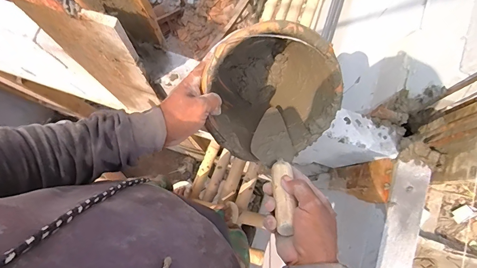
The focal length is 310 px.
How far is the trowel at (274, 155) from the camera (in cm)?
52.3
